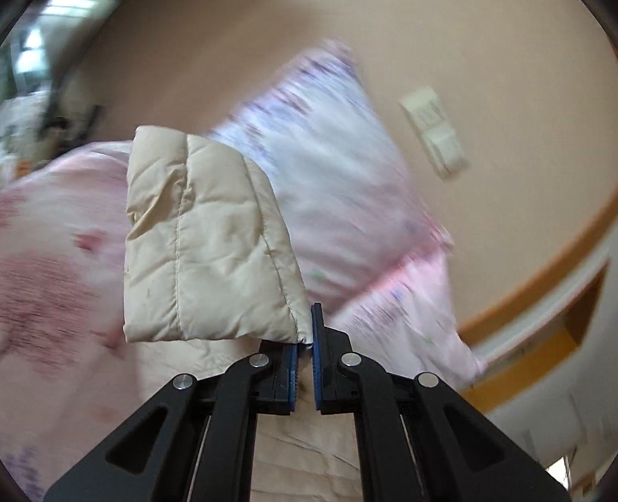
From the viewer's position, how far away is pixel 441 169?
460mm

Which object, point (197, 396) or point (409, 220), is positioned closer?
point (197, 396)

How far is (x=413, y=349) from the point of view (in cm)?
50.1

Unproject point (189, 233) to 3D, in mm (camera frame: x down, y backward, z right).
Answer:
(-7, -90, -47)

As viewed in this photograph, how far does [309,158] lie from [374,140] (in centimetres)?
11.6

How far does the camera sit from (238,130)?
0.370 meters

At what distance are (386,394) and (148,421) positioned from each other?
71 millimetres

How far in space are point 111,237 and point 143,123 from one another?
0.382m

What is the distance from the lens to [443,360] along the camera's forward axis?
0.483 meters

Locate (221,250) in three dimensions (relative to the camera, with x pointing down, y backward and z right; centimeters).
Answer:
(0.0, -9.2, -3.4)

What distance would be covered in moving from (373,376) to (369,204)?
37.1cm

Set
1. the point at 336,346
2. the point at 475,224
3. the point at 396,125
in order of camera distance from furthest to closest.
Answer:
the point at 475,224
the point at 396,125
the point at 336,346

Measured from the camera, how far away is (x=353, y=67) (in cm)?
37.1

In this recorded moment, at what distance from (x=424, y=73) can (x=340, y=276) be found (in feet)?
1.501

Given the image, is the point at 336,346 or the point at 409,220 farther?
the point at 409,220

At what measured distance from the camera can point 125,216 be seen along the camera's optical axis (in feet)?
0.902

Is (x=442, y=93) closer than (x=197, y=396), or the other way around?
(x=197, y=396)

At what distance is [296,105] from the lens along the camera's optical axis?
1.170 feet

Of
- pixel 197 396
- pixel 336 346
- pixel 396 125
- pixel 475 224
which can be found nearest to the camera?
pixel 197 396

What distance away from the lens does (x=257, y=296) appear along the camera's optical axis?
3.58 inches

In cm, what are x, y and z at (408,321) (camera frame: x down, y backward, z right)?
(15.1, -48.8, 21.5)

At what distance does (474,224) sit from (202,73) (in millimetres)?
727

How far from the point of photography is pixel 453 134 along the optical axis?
42.0cm
